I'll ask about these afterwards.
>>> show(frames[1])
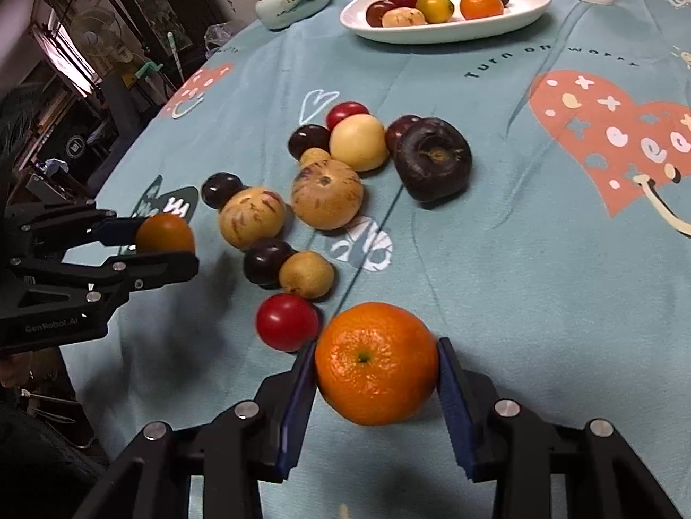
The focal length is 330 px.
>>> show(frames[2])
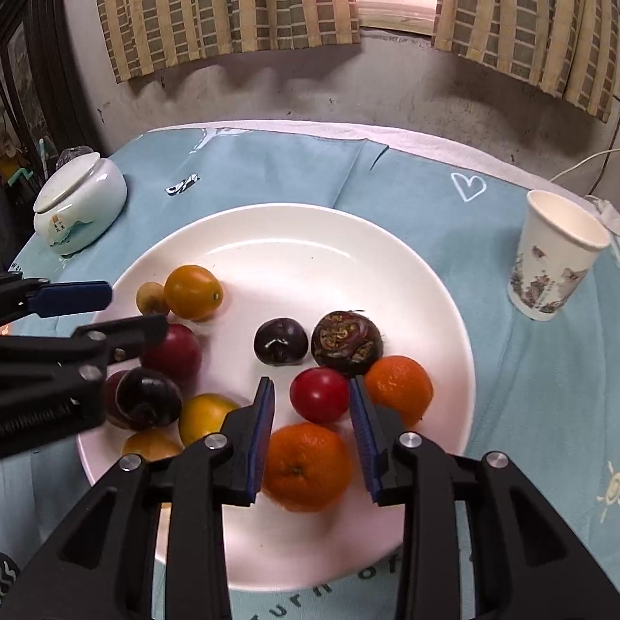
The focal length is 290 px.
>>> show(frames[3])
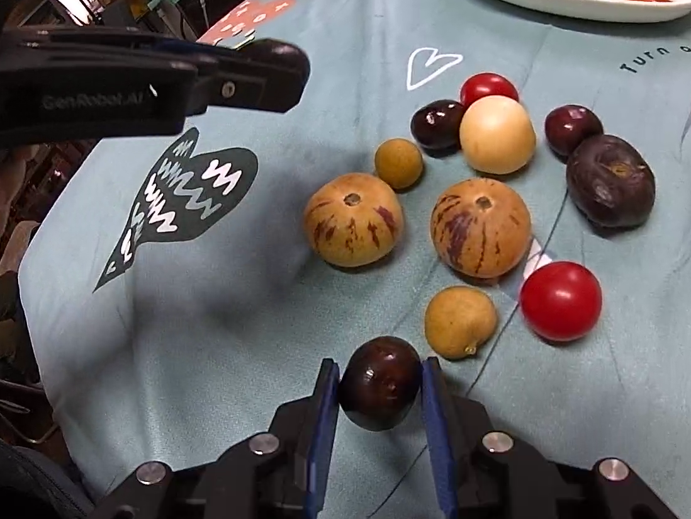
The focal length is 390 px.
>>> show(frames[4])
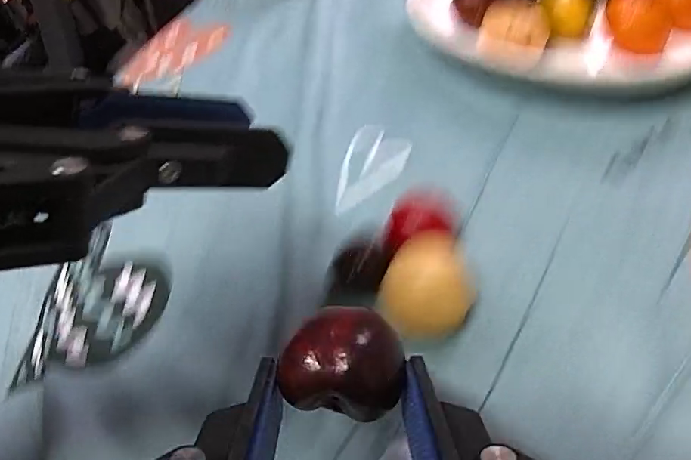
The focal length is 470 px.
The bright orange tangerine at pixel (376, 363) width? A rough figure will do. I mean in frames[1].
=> 4 cm
